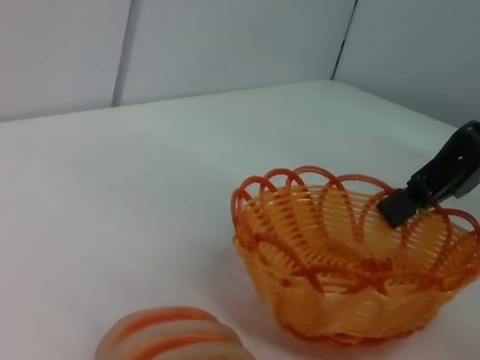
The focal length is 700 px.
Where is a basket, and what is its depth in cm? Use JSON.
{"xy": [343, 279], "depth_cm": 33.4}
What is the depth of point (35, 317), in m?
0.32
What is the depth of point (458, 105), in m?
0.88
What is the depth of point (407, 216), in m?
0.42
